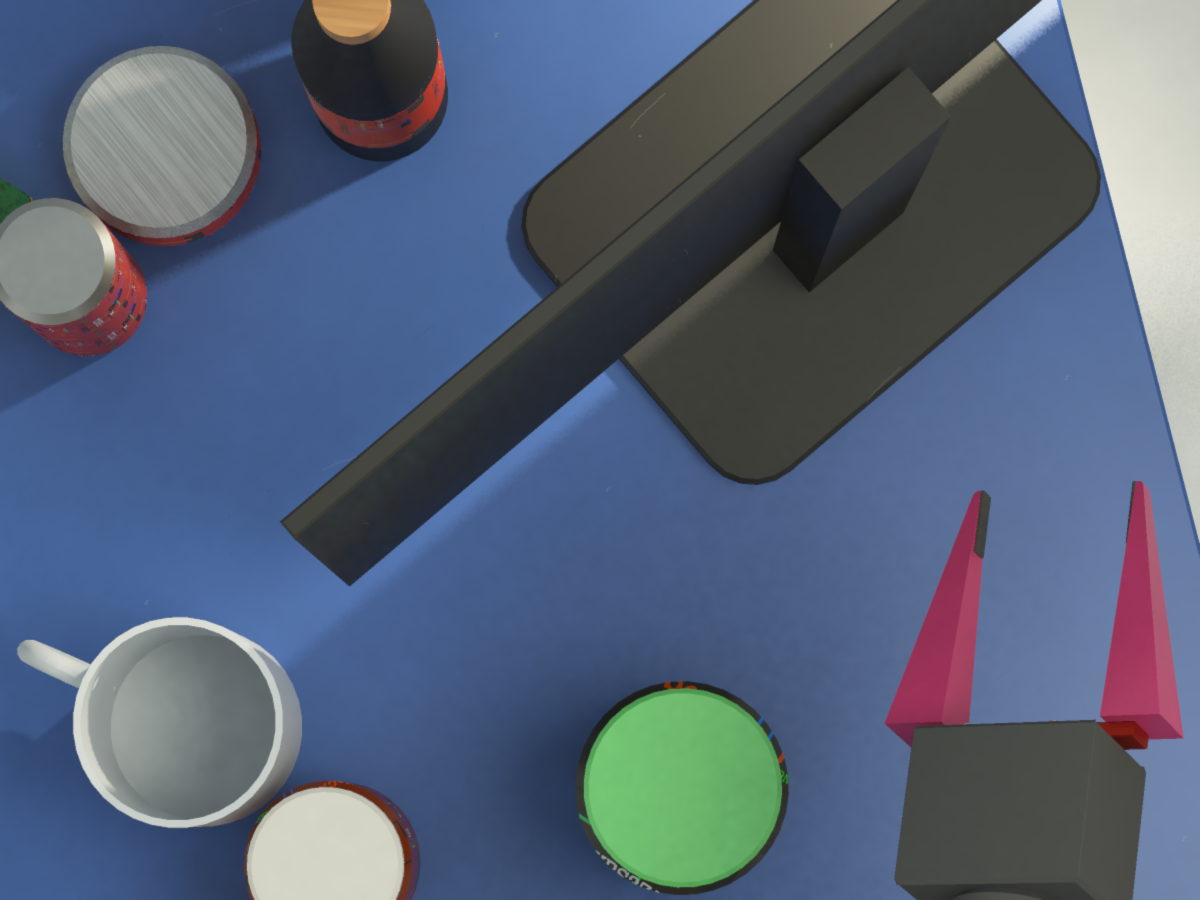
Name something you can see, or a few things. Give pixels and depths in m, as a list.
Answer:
- can [162,145]: 1.912 m

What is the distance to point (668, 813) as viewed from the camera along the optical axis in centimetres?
177.7

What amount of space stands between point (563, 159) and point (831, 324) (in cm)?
14.1

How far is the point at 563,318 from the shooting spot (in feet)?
5.080

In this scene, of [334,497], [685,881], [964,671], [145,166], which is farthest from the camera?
[145,166]

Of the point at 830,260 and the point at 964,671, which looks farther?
the point at 830,260

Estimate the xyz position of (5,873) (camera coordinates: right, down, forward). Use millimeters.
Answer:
(-261, 186, 1922)

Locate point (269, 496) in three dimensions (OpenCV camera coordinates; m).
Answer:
(-0.146, 0.021, 1.935)

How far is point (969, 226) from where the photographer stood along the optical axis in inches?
76.15

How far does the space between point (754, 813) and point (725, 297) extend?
0.265 metres

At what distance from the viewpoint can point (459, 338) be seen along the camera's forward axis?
6.367ft

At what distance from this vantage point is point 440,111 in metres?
1.923

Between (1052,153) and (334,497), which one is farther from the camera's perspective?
(1052,153)

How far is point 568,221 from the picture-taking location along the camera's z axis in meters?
1.935

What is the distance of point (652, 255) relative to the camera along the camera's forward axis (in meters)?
1.587

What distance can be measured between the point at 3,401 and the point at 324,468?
0.145m

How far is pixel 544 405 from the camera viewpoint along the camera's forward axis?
1787 mm

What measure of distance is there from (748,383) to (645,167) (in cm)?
10.6
